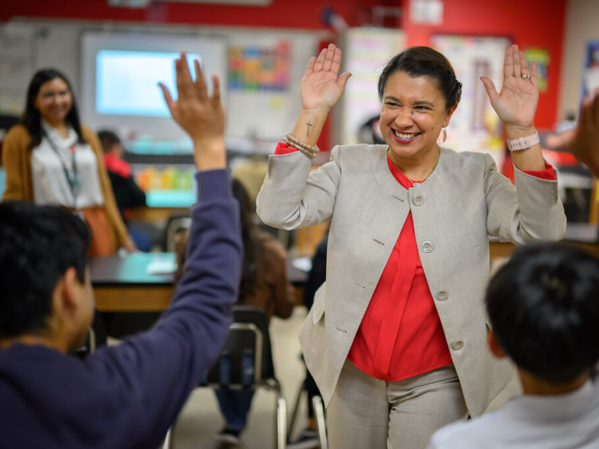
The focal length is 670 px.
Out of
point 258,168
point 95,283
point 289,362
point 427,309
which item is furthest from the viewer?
point 258,168

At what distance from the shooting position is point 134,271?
325cm

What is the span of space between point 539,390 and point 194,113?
645 mm

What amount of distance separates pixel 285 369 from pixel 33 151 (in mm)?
1863

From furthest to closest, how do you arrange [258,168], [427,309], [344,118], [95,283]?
[344,118], [258,168], [95,283], [427,309]

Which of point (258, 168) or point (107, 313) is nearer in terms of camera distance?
point (107, 313)

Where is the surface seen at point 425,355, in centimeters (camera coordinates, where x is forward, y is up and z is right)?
(160, -32, 30)

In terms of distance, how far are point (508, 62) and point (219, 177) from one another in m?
0.84

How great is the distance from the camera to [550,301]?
90cm

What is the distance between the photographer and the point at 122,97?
343 inches

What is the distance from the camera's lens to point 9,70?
28.0 feet

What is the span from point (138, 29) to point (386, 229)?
7.73m

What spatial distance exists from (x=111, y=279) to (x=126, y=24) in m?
6.31

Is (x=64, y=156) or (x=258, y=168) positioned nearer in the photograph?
(x=64, y=156)

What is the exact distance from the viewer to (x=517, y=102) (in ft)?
4.80

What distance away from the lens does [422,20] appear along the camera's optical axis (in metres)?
7.79

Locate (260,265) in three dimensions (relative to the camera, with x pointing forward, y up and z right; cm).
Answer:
(292, -18, -17)

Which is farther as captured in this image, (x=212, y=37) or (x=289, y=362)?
(x=212, y=37)

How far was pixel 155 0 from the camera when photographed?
8.60m

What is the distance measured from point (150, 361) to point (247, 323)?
65.0 inches

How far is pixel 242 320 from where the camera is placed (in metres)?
2.55

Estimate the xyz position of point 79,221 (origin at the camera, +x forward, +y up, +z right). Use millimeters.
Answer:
(1003, 5, -328)

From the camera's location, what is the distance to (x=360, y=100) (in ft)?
26.0
